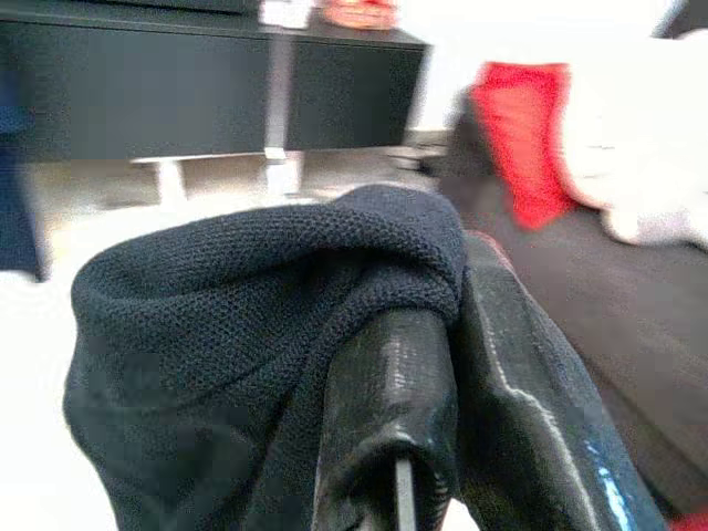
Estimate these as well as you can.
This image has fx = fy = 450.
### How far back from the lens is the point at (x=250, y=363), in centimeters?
7.5

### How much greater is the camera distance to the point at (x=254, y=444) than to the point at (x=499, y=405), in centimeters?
2.7

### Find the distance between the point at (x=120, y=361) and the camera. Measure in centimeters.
7.7

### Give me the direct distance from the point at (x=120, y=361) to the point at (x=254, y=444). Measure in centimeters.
2.8

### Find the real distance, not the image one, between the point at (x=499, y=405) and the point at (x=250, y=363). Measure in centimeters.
4.0

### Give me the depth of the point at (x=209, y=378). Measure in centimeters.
7.5

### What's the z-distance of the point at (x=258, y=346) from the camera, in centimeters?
7.4

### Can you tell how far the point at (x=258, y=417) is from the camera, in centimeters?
7.8

